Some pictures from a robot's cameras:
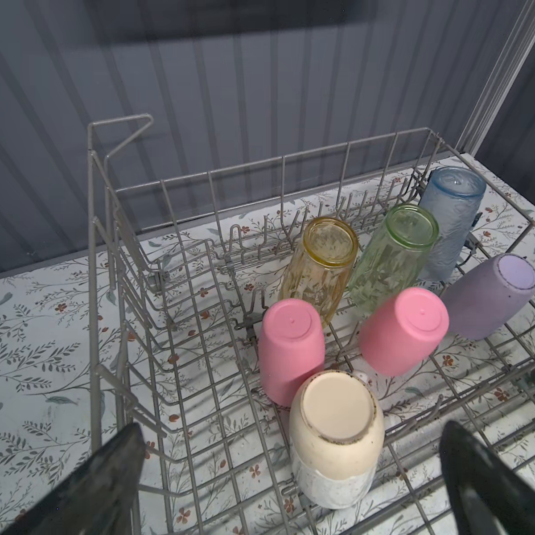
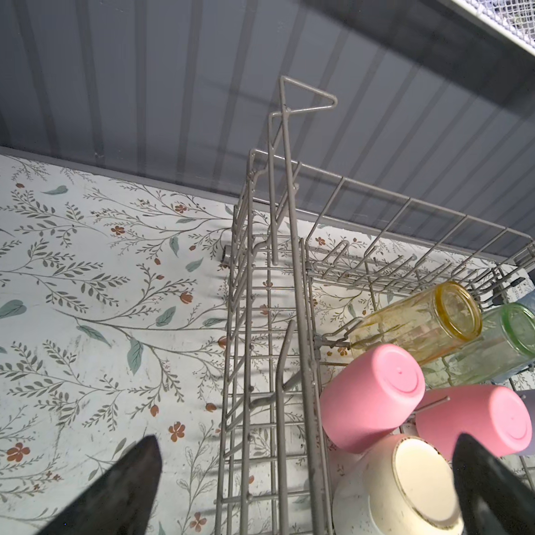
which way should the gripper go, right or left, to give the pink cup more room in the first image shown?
left
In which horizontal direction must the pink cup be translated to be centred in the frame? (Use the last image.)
left
